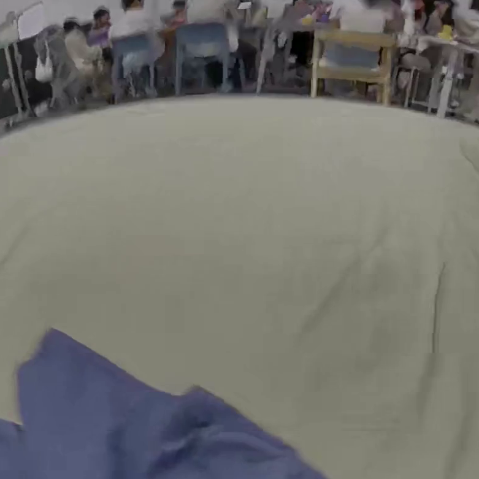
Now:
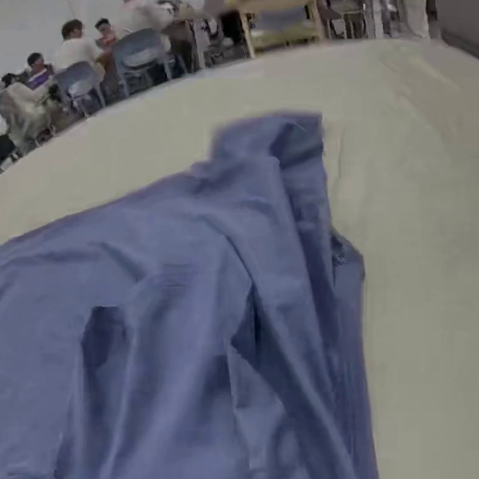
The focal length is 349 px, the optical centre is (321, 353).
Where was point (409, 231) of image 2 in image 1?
out of view
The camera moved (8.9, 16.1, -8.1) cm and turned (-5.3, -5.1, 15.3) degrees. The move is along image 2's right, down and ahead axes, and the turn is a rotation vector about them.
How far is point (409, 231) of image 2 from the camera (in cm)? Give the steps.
Same point in image 1: out of view, so can't triangulate
Estimated depth ≈ 28.1 cm
